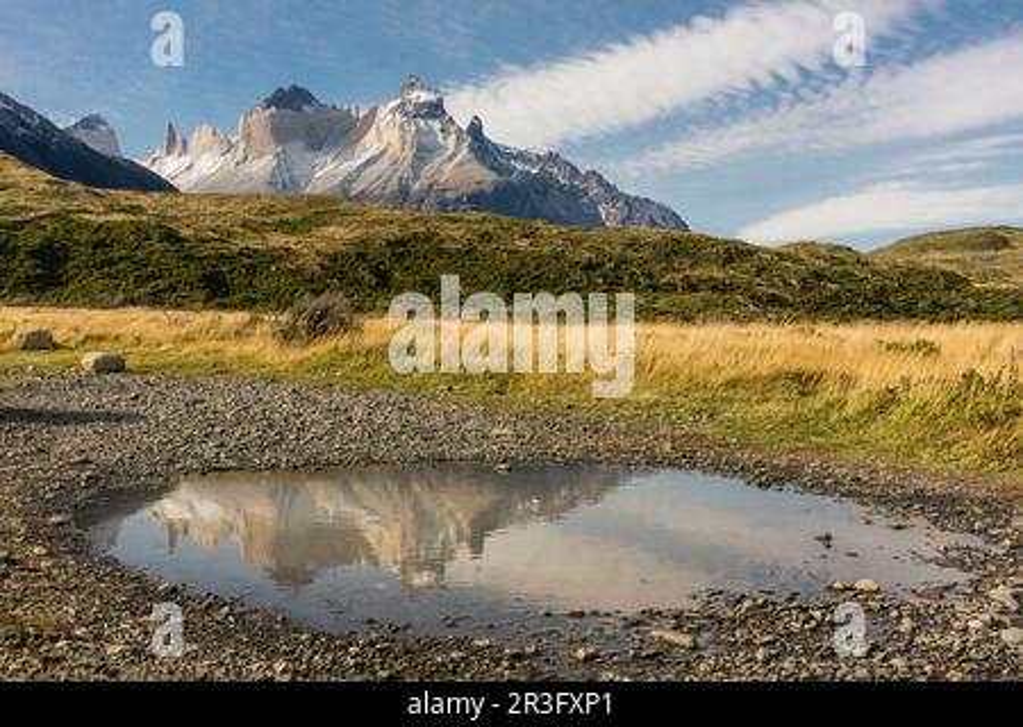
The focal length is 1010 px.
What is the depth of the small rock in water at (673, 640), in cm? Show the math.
Endpoints: (649, 632), (697, 644)
Real span ≈ 39.6 cm
Span in pixels = √((697 - 649)² + (644 - 632)²) = 49 px
Distance from the camera = focal length · real span / span in pixels = 1010 · 39.6 / 49 = 816.2 cm
